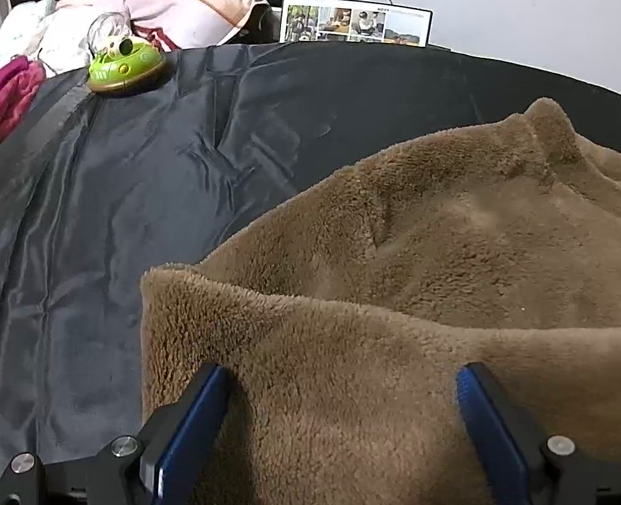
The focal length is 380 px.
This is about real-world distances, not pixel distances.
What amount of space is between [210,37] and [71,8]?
2.303 feet

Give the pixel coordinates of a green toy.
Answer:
[123, 68]

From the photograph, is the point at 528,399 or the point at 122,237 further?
the point at 122,237

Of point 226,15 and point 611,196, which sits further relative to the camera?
point 226,15

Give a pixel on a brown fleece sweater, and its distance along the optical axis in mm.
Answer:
[473, 242], 146 mm

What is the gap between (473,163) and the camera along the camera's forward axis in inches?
6.59

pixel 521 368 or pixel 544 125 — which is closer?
pixel 521 368

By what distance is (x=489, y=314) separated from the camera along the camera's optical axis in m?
0.126

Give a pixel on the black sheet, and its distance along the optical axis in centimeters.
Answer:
(100,193), 20.2 centimeters

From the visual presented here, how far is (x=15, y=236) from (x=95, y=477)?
0.636 feet

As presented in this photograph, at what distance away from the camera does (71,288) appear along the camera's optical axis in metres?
0.158

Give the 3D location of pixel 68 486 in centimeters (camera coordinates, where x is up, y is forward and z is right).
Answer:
(-4.9, 5.9, -5.4)

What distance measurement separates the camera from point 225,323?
0.363 feet

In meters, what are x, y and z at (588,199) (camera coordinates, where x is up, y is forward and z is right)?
(0.030, 0.164, 0.148)

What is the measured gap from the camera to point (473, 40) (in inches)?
29.71

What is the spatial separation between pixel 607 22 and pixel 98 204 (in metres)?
0.976

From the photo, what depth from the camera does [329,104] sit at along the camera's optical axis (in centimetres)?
24.8

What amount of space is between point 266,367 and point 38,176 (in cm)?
23.4

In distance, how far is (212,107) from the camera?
0.830 ft

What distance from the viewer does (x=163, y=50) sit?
0.787 metres
